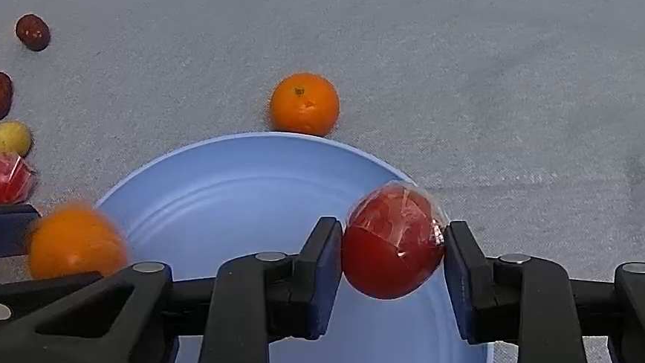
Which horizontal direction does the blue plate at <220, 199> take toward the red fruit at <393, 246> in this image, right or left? right
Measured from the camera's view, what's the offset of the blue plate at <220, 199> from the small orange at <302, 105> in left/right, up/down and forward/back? left 4.0 centimetres, then down 4.7 centimetres, then back 2.2 centimetres
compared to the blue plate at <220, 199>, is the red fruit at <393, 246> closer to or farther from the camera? closer
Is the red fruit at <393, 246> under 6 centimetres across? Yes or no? yes
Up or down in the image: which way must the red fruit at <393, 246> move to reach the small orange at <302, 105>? up
